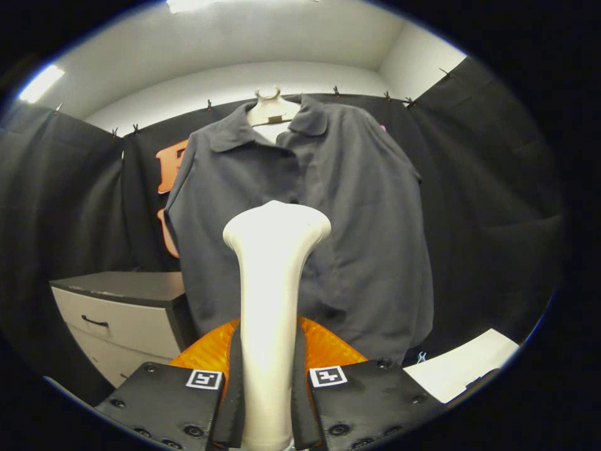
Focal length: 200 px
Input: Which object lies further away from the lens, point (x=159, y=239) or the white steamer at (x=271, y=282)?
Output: Point (x=159, y=239) is deeper.
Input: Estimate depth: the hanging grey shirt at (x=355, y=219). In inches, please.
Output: Roughly 11.9 inches.
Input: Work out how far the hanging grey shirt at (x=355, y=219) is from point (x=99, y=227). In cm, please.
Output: Close to 116.3 centimetres.
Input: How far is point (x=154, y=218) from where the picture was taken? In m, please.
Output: I'd say 0.895 metres.
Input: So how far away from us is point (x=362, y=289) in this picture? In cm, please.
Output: Estimated at 28.7 centimetres.
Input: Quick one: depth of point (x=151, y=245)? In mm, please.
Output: Somewhere near 900 millimetres.
